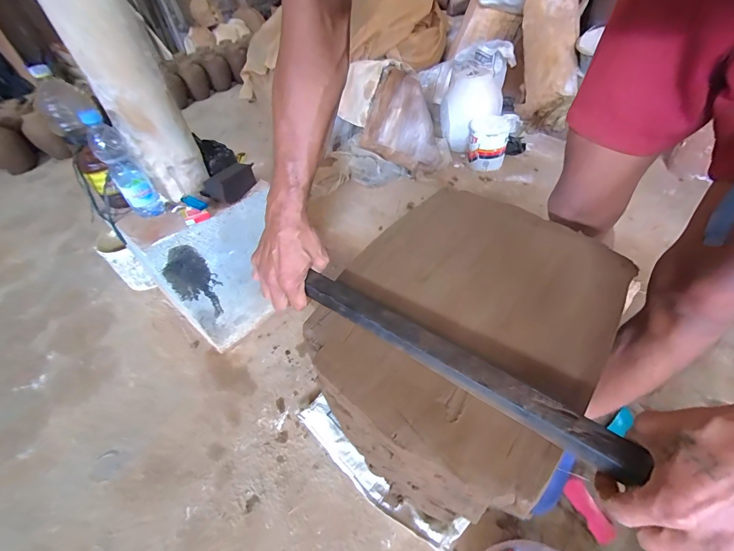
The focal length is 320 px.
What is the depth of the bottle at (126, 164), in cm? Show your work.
Edges: (83, 110), (156, 216)
Real size ≈ 29.0 cm
Size in pixels = sqrt((156 - 83)^2 + (216 - 110)^2) = 129 px
Distance from the camera = focal length * real size / size in pixels = 320 * 29.0 / 129 = 71.9 cm
